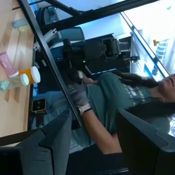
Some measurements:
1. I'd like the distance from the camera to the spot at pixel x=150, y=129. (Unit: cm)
~7.6 cm
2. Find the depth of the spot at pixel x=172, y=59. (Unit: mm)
~3499 mm
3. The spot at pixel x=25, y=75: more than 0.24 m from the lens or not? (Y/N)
Y
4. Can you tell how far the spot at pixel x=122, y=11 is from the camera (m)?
~0.755 m
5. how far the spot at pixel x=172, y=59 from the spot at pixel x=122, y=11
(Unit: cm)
~322.0 cm
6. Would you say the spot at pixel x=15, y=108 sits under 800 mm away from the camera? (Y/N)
Y
